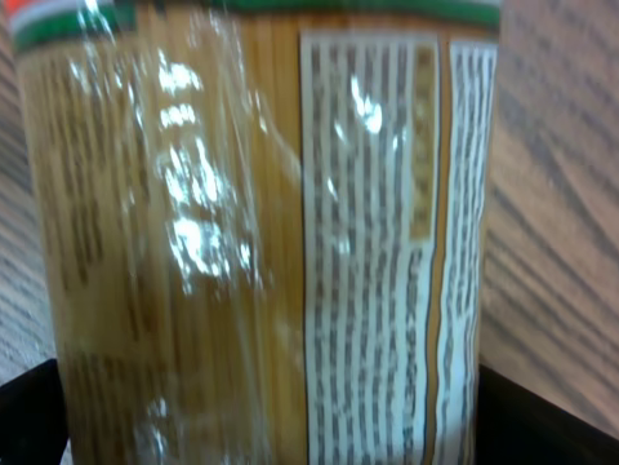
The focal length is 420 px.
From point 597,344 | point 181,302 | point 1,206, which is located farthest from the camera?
point 597,344

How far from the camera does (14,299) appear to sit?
8.8 cm

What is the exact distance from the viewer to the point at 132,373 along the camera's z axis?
6.2 centimetres

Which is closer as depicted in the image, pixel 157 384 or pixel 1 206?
pixel 157 384

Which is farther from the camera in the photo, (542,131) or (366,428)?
(542,131)

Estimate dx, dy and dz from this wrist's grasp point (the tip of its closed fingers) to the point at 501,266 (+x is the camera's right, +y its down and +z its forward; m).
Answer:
(0.055, -0.026, 0.010)

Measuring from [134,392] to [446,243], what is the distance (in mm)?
54

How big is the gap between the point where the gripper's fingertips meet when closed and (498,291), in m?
0.059

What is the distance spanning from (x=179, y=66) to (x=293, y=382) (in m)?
0.048

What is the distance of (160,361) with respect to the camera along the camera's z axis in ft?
0.200

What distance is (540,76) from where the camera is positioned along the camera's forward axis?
96 mm

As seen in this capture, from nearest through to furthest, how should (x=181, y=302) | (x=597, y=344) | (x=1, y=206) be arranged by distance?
(x=181, y=302)
(x=1, y=206)
(x=597, y=344)

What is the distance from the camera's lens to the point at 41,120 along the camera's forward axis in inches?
2.29

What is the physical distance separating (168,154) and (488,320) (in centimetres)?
8.7

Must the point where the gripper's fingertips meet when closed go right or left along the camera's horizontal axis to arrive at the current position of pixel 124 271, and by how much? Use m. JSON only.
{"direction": "left", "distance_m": 0.017}

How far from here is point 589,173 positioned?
0.337 ft

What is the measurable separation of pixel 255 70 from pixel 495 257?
0.248 ft

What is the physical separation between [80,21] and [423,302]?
6.4cm

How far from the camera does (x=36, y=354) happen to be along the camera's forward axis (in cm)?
9.2

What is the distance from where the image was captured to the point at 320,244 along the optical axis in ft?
0.198

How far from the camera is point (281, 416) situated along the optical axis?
63mm

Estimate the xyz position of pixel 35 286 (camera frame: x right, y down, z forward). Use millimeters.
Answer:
(-62, 12, 89)

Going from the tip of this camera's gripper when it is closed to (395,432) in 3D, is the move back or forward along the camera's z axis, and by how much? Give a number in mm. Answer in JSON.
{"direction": "back", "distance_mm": 26}

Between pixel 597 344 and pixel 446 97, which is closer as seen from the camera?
pixel 446 97

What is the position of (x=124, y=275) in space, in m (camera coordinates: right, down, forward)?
(-0.027, 0.006, 0.059)

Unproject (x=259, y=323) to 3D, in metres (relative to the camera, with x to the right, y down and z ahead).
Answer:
(-0.007, 0.013, 0.061)

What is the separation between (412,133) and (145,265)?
43 mm
